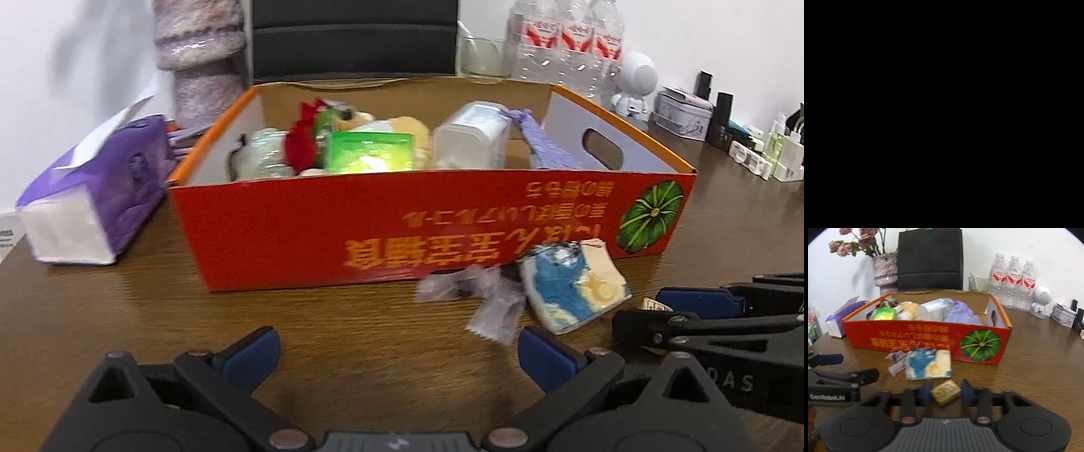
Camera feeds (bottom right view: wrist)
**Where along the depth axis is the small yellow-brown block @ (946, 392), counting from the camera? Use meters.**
0.138 m.

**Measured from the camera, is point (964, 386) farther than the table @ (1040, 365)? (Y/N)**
N.

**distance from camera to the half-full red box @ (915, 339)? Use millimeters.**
192 mm.

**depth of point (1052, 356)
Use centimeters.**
21.5 cm.

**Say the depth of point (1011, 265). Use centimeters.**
36.0 cm.

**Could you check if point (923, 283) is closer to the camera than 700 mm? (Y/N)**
Y.

